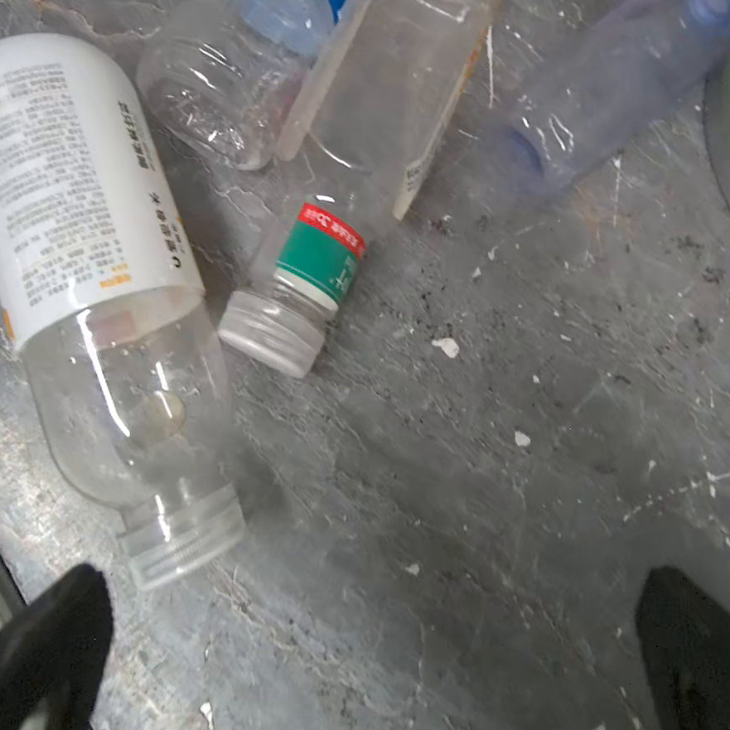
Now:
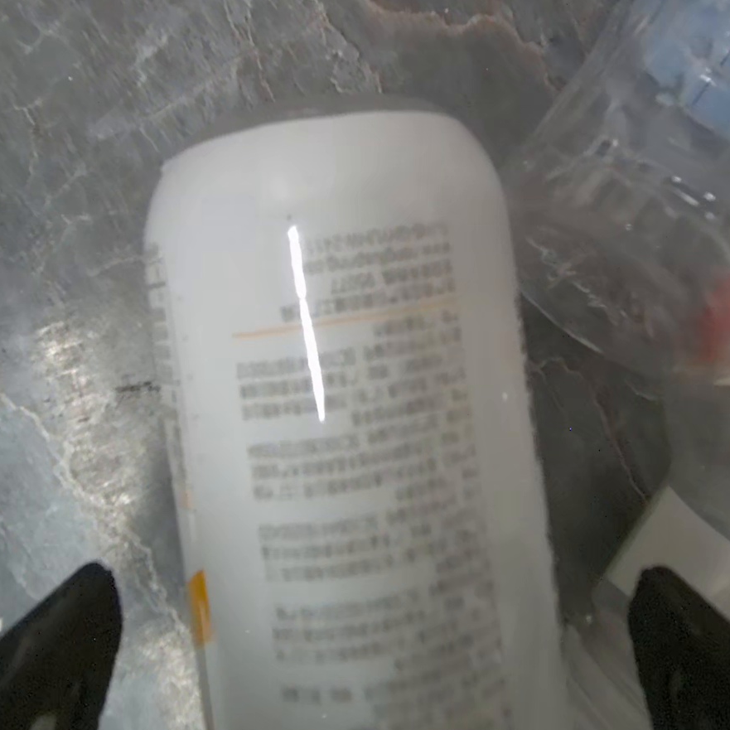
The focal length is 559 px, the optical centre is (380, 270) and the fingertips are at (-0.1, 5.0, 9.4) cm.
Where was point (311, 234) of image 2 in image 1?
out of view
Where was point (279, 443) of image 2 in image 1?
out of view
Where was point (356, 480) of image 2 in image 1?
[30, 156]
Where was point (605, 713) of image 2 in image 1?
[263, 315]
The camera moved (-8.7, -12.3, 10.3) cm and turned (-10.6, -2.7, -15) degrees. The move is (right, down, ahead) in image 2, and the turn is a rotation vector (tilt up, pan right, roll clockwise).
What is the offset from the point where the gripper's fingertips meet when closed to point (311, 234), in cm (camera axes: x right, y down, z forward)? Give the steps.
In image 1: out of view, so can't triangulate
Depth by eye ≈ 7.5 cm
Right of the camera = (x − centre x) × depth ÷ focal length = (311 − 380) × 7.5 ÷ 559 = -0.9 cm
Down from the camera = (y − centre y) × depth ÷ focal length = (234 − 270) × 7.5 ÷ 559 = -0.5 cm
From the fingertips = (right, down, depth) − fingertips = (-0.9, -0.5, 7.5) − (-0.1, 5.0, 9.4) = (-0.8, -5.5, -1.9) cm
Between the fingers? no
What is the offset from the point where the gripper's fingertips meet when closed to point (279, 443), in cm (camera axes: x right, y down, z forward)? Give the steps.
In image 1: out of view, so can't triangulate
Depth by eye ≈ 7.5 cm
Right of the camera = (x − centre x) × depth ÷ focal length = (279 − 380) × 7.5 ÷ 559 = -1.4 cm
Down from the camera = (y − centre y) × depth ÷ focal length = (443 − 270) × 7.5 ÷ 559 = 2.3 cm
From the fingertips = (right, down, depth) − fingertips = (-1.4, 2.3, 7.5) − (-0.1, 5.0, 9.4) = (-1.3, -2.7, -1.9) cm
Between the fingers? no
